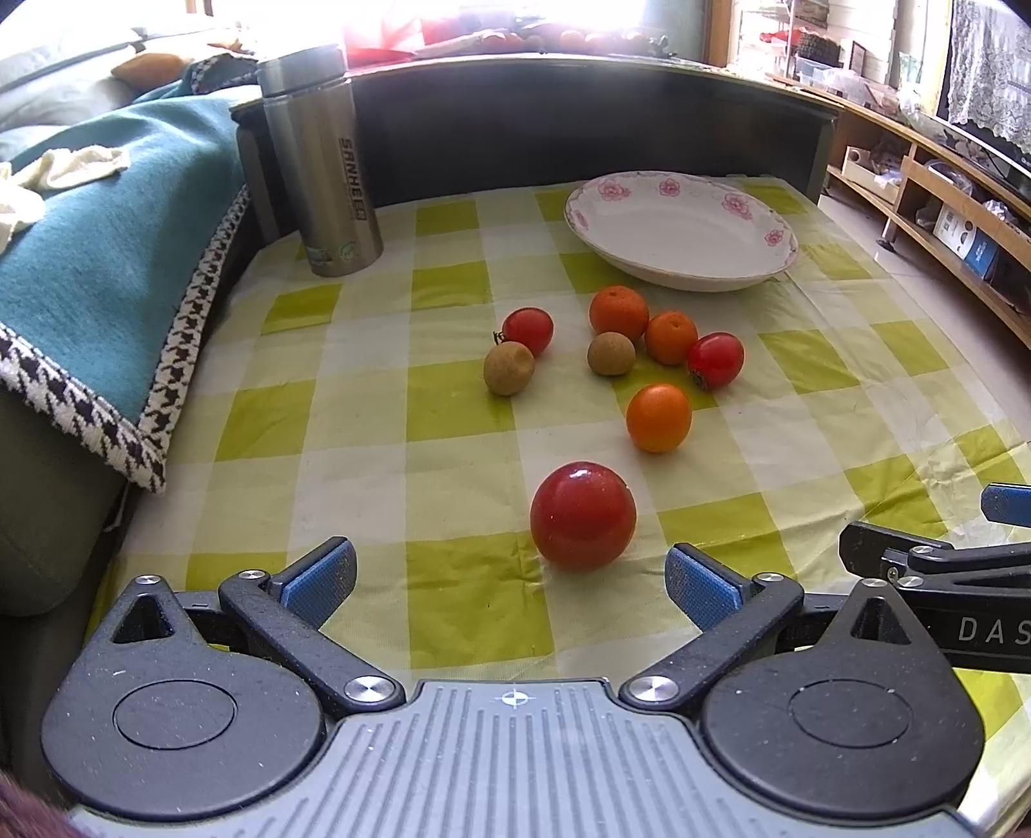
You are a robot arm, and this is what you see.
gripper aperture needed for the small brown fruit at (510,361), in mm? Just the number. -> 26
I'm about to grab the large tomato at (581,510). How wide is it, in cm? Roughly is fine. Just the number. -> 4
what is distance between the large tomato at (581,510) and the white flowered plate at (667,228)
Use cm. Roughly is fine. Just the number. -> 29
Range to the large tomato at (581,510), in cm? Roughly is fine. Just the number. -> 17
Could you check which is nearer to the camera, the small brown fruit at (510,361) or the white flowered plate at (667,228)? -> small brown fruit
